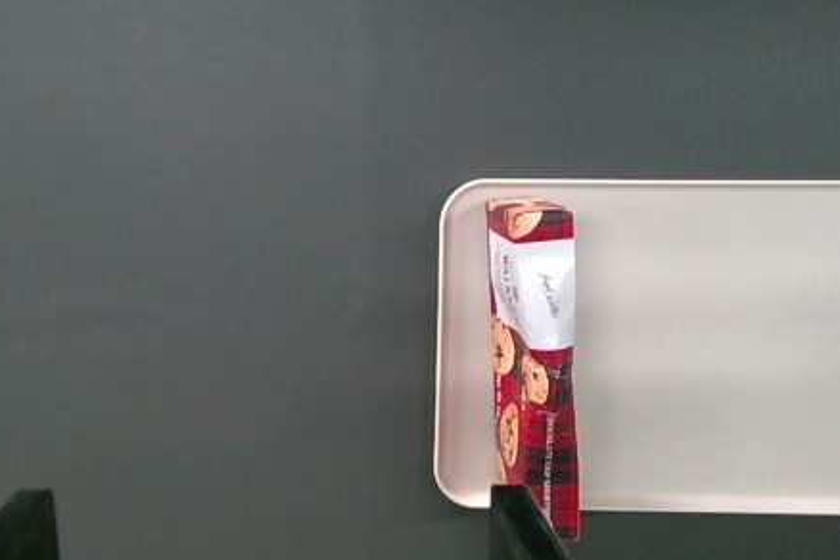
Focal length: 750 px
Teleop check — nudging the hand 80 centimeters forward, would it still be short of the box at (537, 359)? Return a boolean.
False
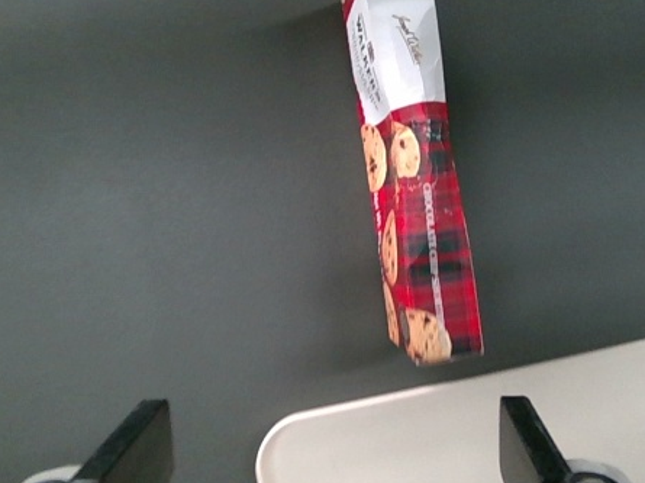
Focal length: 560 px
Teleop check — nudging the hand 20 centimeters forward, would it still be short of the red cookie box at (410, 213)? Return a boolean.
False
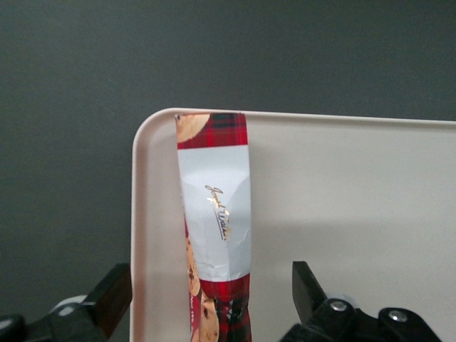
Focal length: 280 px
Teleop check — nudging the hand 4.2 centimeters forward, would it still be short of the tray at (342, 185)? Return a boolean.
True
